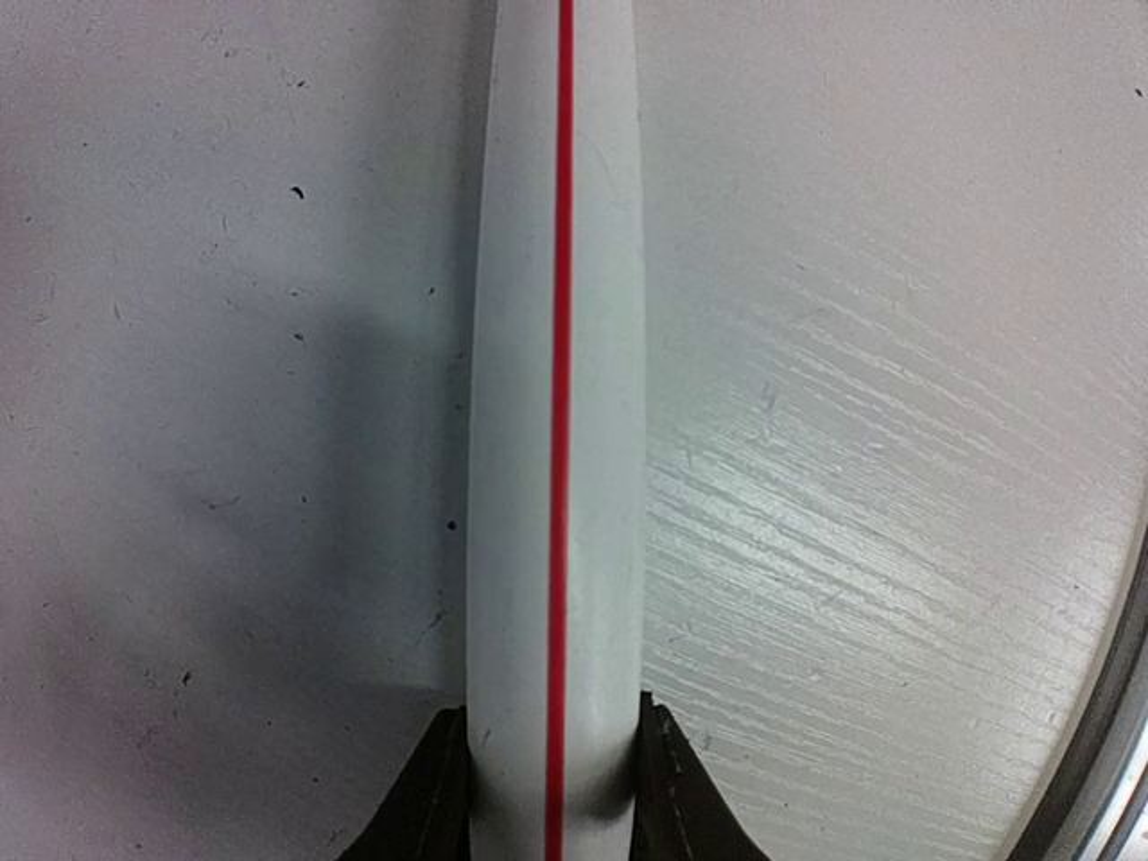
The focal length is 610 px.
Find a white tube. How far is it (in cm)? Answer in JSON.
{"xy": [512, 655], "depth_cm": 7.7}
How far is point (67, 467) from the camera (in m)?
0.099
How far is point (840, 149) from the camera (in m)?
0.105
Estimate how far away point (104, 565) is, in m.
0.097
